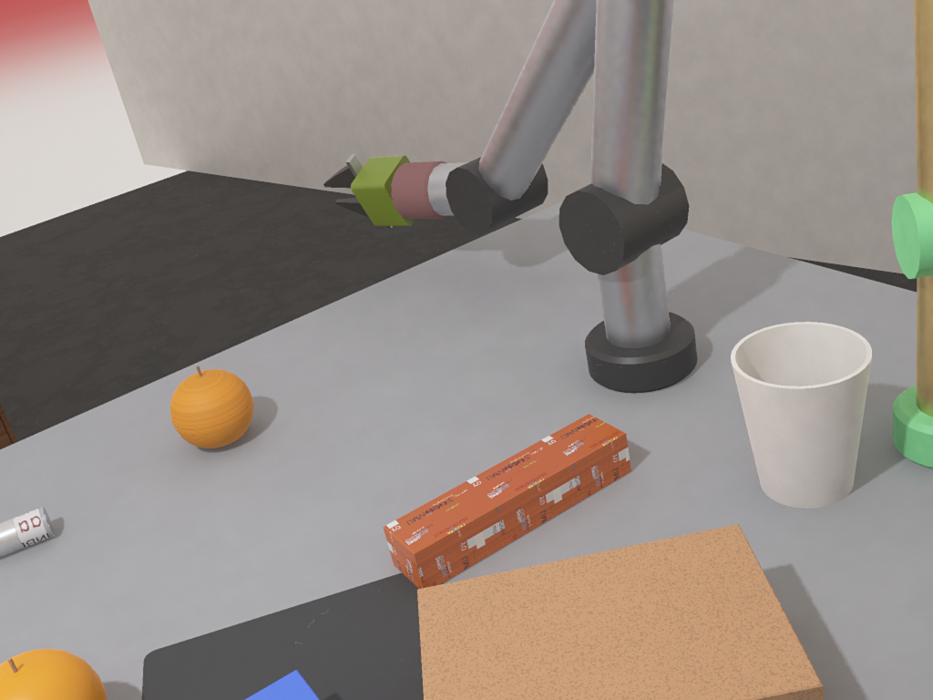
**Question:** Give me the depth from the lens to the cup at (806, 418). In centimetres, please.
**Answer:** 68.1 cm

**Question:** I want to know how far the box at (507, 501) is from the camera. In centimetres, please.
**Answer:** 73.9 cm

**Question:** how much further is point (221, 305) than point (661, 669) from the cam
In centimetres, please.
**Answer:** 290.3 cm

